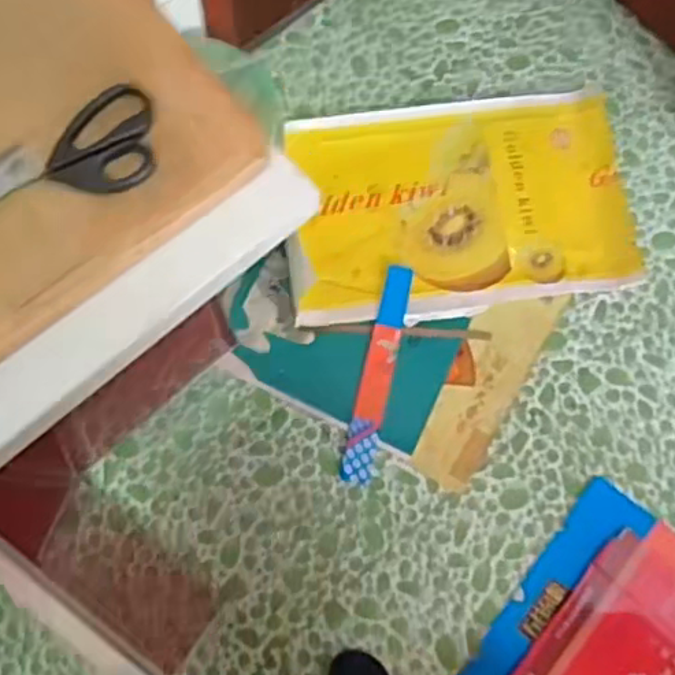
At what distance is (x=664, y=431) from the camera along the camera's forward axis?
1.405m

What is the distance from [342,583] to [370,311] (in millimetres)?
457

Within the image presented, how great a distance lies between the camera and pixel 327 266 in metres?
1.353

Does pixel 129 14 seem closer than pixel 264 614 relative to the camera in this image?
Yes

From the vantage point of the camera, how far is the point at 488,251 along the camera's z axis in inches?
56.34

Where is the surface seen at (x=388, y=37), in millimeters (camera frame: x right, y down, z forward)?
(99, -590, 1478)

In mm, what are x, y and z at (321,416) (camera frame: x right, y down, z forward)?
(-31, 133, 1363)

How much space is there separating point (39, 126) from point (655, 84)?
1.275m

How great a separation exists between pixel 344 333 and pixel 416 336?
0.424 ft

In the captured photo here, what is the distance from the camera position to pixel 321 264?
134.9 centimetres

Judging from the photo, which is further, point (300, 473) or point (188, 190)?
point (300, 473)

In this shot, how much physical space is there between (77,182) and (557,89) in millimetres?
1134

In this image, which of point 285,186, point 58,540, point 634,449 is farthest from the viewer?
point 634,449

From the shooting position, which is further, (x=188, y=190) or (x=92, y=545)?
(x=92, y=545)

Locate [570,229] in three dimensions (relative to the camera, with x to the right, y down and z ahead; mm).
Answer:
(424, -203, 1437)

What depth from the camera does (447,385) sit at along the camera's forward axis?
1387mm

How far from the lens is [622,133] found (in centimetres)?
148.8

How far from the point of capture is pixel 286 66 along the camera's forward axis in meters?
1.456

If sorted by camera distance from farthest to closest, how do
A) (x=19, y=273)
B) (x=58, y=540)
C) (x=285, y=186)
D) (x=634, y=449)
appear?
1. (x=634, y=449)
2. (x=58, y=540)
3. (x=285, y=186)
4. (x=19, y=273)

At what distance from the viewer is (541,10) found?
1.499 m

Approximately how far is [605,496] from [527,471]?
0.437 feet

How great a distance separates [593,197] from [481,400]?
43.0 cm

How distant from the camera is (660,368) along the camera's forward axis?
1.423 m
